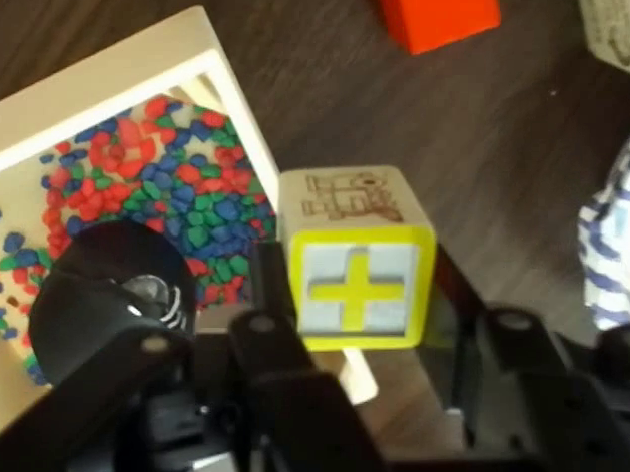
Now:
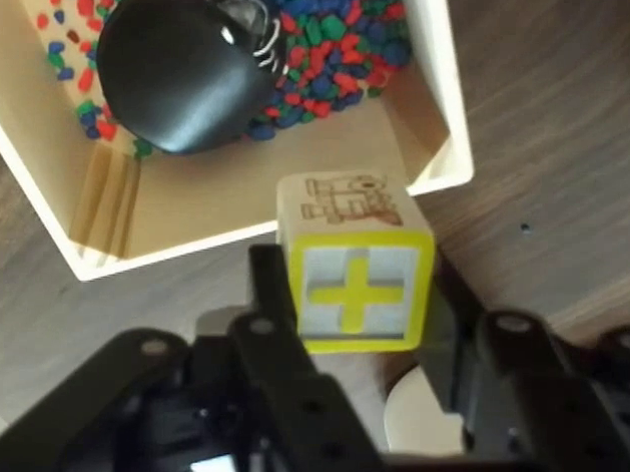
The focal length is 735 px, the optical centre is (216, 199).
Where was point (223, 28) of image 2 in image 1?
[129, 304]
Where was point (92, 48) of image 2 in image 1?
[30, 311]
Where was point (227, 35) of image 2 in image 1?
[134, 310]
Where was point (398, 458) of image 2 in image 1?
on the gripper
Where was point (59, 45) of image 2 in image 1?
[1, 310]
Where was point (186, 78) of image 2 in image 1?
hidden
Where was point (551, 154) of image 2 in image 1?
hidden
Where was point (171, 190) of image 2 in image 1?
hidden
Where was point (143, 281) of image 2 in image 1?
out of view
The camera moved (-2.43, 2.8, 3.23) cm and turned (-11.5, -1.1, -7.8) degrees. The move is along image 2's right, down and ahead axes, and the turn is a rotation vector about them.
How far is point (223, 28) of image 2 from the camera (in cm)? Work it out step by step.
Same point in image 1: (129, 304)
Lens distortion: small
Without the rotation = (129, 304) rotated by (11.5, 1.1, 7.8) degrees = (141, 144)
Disparity in y = 144 - 28 = 116 px
Pixels from centre = 144 - 199 = -55 px
Depth = (focal length * move down - pixels from centre * move ahead) / disparity = (735 * 2.8 - (-55) * 3.23) / 116 = (2058 - (-177.65)) / 116 = 2235.65 / 116 = 19.3 cm
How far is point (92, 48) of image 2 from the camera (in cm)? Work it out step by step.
Same point in image 1: (30, 311)
Lens distortion: small
Without the rotation = (30, 311) rotated by (11.5, 1.1, 7.8) degrees = (43, 138)
Disparity in y = 138 - 48 = 90 px
Pixels from centre = 138 - 199 = -61 px
Depth = (focal length * move down - pixels from centre * move ahead) / disparity = (735 * 2.8 - (-61) * 3.23) / 90 = (2058 - (-197.03)) / 90 = 2255.03 / 90 = 25.1 cm
